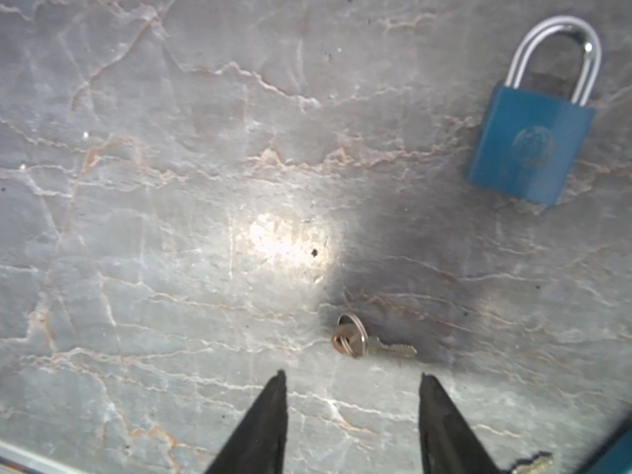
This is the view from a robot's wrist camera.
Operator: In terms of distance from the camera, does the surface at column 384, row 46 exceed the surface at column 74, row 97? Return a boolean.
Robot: False
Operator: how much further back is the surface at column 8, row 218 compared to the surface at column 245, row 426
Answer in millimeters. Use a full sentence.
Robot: Measured from the camera, the surface at column 8, row 218 sits behind the surface at column 245, row 426 by 68 mm.
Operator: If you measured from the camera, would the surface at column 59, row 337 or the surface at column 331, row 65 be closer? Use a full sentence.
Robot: Comparing how far the surface at column 59, row 337 and the surface at column 331, row 65 are from the camera, the nearer is the surface at column 331, row 65.
